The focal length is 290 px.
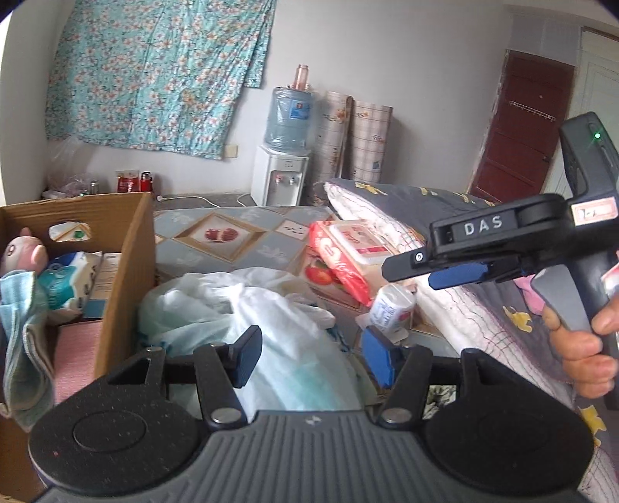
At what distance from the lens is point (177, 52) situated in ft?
3.74

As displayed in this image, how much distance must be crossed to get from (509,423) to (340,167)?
184.3 cm

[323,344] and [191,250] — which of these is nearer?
[323,344]

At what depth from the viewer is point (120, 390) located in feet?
0.20

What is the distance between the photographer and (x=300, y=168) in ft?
5.31

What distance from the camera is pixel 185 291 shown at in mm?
227

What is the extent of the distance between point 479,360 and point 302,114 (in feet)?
5.27

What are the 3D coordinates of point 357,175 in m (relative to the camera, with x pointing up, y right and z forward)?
(0.567, 0.298, 1.825)

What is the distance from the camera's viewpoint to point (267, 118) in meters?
1.60

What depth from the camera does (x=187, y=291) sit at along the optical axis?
0.748 feet

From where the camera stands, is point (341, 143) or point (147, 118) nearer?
point (147, 118)

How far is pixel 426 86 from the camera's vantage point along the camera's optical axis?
175.2cm

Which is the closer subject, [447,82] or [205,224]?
[205,224]

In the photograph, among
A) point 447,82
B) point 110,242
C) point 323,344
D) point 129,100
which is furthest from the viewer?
point 447,82

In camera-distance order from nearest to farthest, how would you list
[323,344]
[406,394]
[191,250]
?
1. [406,394]
2. [323,344]
3. [191,250]

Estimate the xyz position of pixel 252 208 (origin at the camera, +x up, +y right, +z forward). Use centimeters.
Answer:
(11.5, -12.9, 60.1)

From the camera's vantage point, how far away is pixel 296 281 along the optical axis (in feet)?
1.02

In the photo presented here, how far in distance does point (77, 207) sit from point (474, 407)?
464 millimetres

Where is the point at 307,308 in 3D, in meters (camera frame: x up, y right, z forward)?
(-0.042, -0.004, 0.260)

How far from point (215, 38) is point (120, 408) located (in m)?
1.77

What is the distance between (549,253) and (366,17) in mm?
2010

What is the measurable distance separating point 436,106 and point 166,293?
234.3cm

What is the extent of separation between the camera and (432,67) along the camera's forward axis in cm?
167.1
